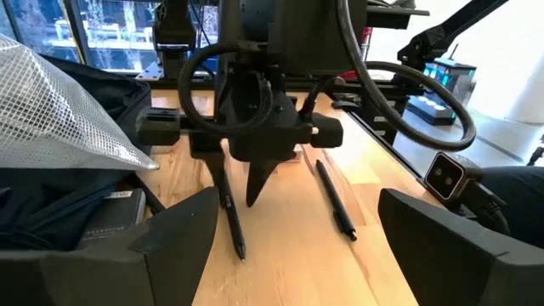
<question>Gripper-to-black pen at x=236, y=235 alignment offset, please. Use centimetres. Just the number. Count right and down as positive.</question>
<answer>[-4.5, 10.0]</answer>
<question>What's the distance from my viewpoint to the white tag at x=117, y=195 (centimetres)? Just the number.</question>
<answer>26.6</answer>
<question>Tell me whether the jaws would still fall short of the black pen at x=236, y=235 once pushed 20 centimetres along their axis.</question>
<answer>nope</answer>
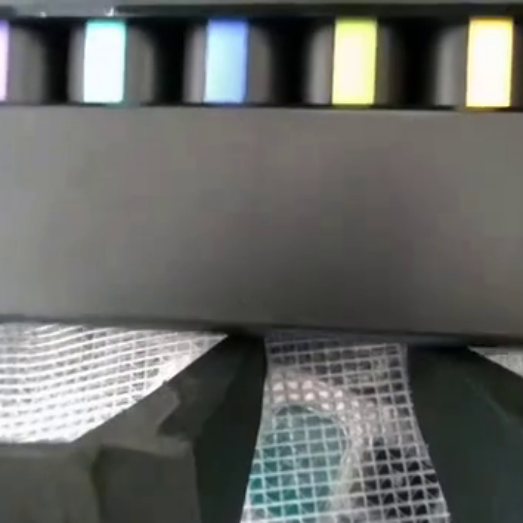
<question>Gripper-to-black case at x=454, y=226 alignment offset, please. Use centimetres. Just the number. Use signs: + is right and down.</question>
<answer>[1.5, -3.5]</answer>
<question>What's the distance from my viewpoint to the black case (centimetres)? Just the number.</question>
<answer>7.5</answer>
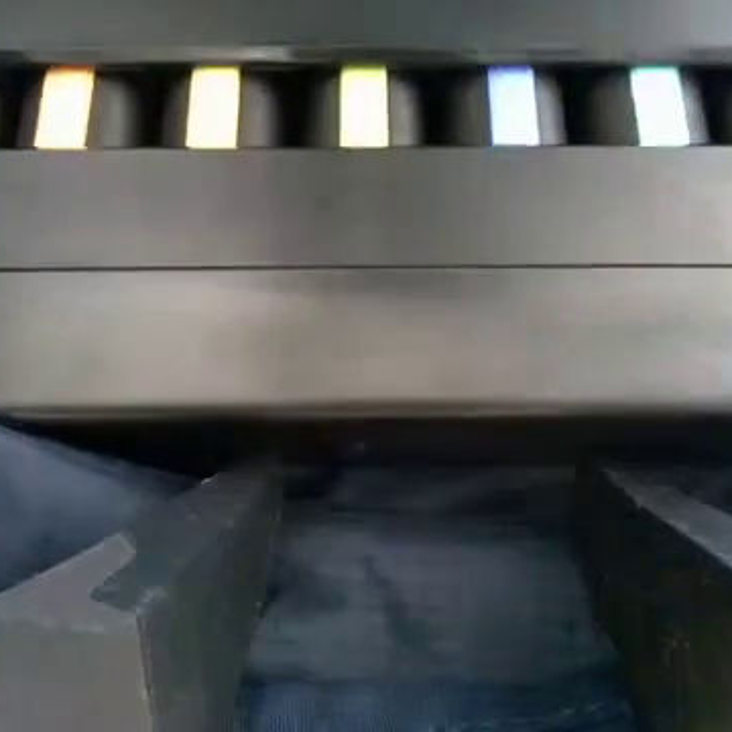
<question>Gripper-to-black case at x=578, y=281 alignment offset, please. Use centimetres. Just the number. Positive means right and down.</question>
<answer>[1.7, -3.7]</answer>
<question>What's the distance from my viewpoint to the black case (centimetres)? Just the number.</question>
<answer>8.6</answer>
